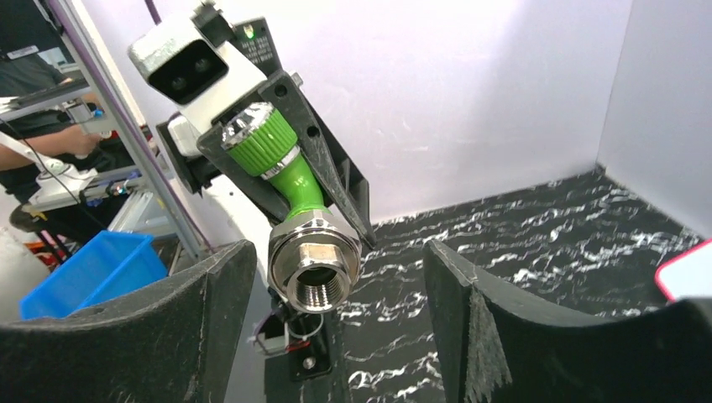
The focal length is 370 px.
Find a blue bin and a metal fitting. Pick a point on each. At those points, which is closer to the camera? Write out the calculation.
Blue bin: at (70, 287), depth ≈ 76.1 cm
Metal fitting: at (315, 243), depth ≈ 14.9 cm
Comparison: 14.9 < 76.1
Closer to the camera: metal fitting
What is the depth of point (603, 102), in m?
0.85
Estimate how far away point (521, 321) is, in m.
0.07
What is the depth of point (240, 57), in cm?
23.8
